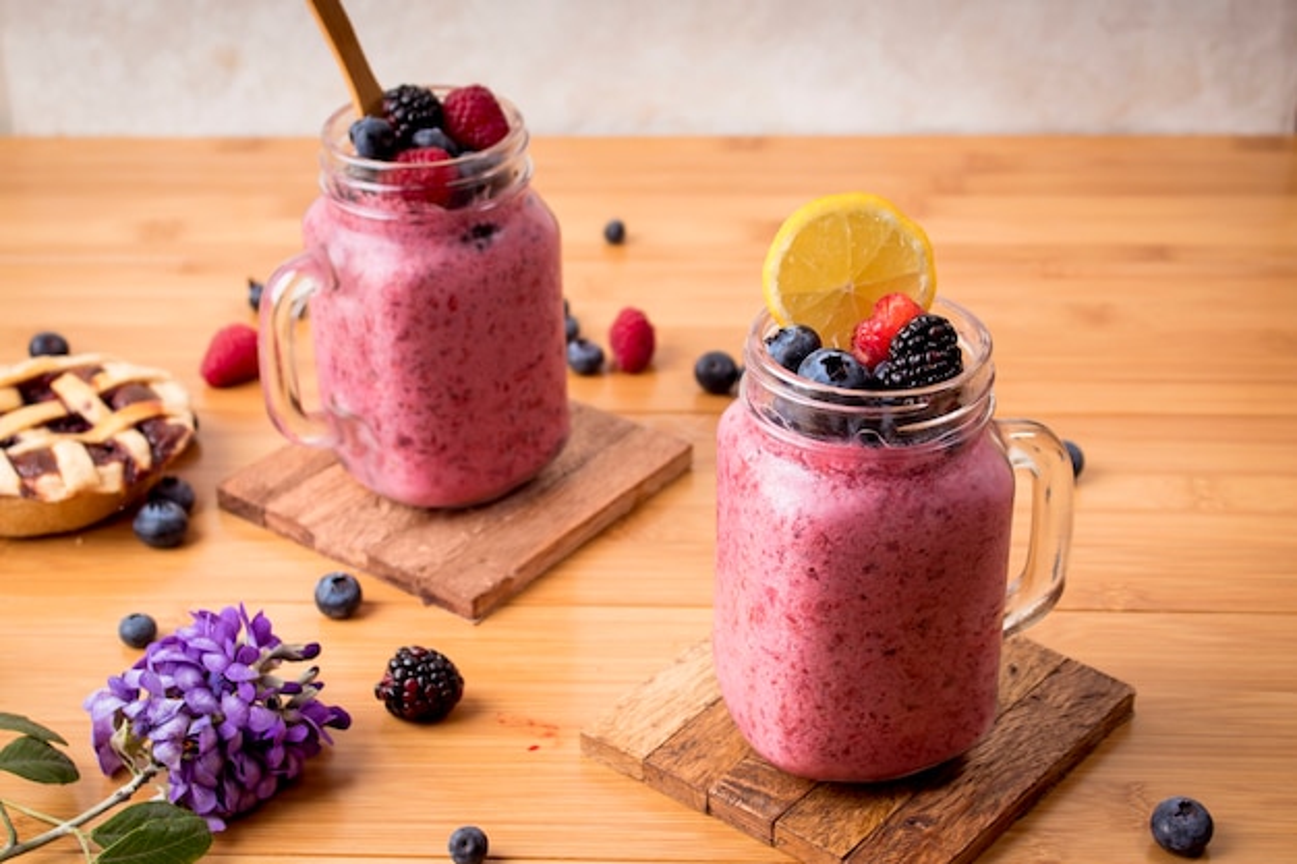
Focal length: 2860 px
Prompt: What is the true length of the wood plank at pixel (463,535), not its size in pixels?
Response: About 6 inches.

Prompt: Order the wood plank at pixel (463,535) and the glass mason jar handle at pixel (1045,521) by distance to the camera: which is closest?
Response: The glass mason jar handle, it seems.

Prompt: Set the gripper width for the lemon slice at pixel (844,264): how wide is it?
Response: Around 2 inches, I'd say.

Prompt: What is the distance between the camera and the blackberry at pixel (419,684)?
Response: Depth: 33 inches.

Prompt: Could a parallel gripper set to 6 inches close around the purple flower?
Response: yes

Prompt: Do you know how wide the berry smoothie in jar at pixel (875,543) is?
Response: My estimate is 4 inches.

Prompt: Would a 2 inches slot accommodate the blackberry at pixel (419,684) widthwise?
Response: yes

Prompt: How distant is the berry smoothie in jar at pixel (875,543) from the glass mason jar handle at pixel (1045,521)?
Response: They're about 3 inches apart.

